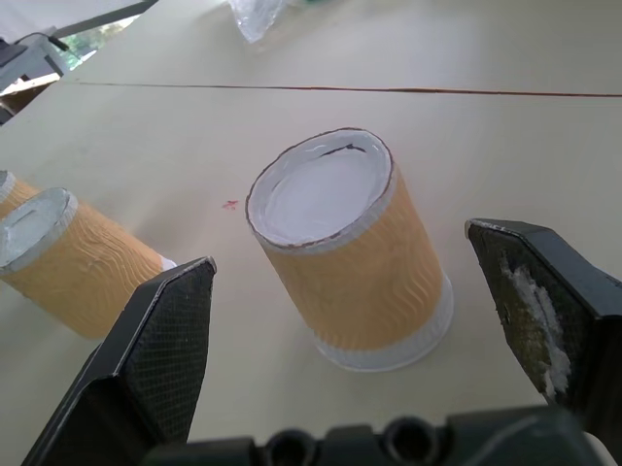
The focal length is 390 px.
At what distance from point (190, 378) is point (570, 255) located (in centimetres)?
7.7

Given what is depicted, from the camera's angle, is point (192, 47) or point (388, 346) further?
point (192, 47)

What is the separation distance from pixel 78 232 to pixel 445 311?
174mm

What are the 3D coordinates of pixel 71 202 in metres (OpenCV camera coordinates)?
(-0.116, -0.015, 0.187)

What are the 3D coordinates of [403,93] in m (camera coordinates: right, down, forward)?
(0.075, -0.107, 0.291)

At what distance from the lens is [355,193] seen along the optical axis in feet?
0.41

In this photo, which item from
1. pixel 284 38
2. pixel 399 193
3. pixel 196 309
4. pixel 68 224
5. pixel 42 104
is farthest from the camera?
pixel 42 104

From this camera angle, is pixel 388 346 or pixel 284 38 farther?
pixel 284 38

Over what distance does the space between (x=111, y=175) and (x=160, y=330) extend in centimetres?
32.0

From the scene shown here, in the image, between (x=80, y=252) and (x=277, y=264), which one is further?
(x=80, y=252)

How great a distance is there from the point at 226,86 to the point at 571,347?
1.270ft

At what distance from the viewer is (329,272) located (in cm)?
12.4

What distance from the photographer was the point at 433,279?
5.83 inches

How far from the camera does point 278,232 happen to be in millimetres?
129

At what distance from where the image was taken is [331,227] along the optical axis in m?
0.12

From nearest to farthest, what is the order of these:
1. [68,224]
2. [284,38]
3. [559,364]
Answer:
1. [559,364]
2. [68,224]
3. [284,38]

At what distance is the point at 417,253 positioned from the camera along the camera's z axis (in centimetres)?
13.6

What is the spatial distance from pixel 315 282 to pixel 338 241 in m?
0.02

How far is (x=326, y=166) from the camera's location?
14.4 centimetres

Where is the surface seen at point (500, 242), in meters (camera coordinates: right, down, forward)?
(0.042, 0.002, 0.082)

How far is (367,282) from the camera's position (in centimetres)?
12.8

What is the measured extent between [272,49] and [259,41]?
3.3 centimetres

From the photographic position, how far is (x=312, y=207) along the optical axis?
13.3 centimetres
